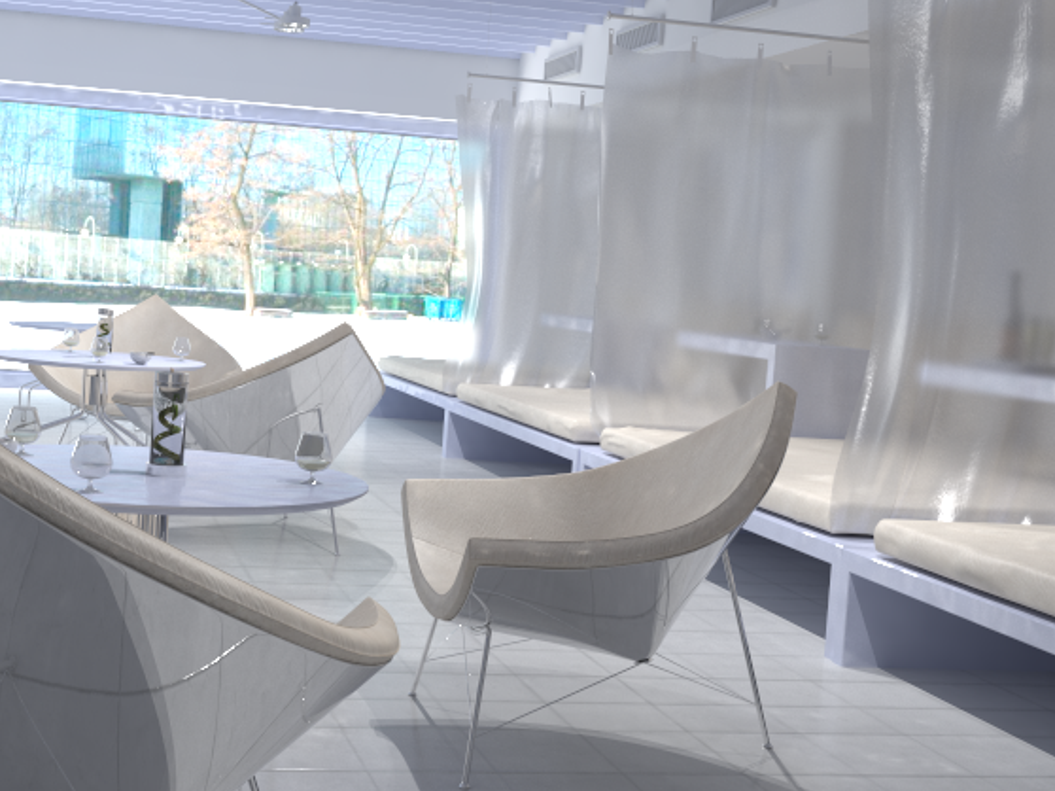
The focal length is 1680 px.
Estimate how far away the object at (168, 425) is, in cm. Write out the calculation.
Endpoints: (170, 369), (166, 468)
Physical size ≈ 17.9 cm
Size in the image = √((170 − 166)² + (468 − 369)²) = 99 px
Distance from the camera = focal length × physical size ÷ size in the image = 1680 × 17.9 ÷ 99 = 303.8 cm
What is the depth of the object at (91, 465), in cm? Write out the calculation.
Endpoints: (91, 432), (91, 491)
Physical size ≈ 9.7 cm
Size in the image = 491 − 432 = 59 px
Distance from the camera = focal length × physical size ÷ size in the image = 1680 × 9.7 ÷ 59 = 276.2 cm
